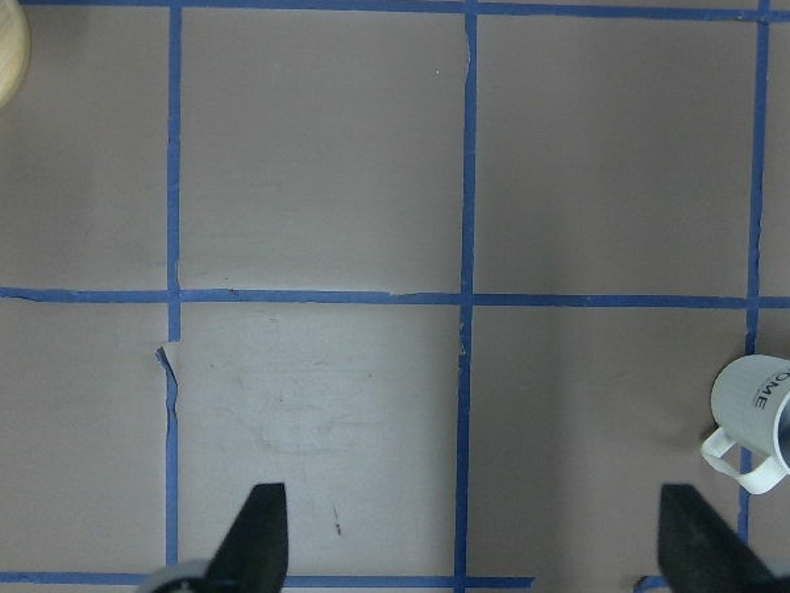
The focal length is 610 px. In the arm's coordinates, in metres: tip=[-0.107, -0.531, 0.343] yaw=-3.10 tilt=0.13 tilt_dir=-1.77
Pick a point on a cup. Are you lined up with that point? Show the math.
Cup: at (776, 405)
Where the gripper would land: (426, 355)
Error right in the picture ≈ 0.239 m
Error up in the picture ≈ -0.031 m
Picture right, in the arm's axes = (cos(yaw), sin(yaw)) = (cos(-3.10), sin(-3.10)) = (-0.999, -0.042)
Picture up, in the arm's axes = (-sin(yaw), cos(yaw)) = (0.042, -0.999)
Move = error right × picture right + error up × picture up = 0.239 × (-0.999, -0.042) + (-0.031) × (0.042, -0.999) = (-0.240, 0.021) m
Goal = tip + move = (-0.107, -0.531) + (-0.240, 0.021) = (-0.347, -0.510) m
Distance to move = √((-0.240)² + 0.021²) = 0.241 m
Lined up (within 0.02 m)? 0.241 ≥ 0.02, so no
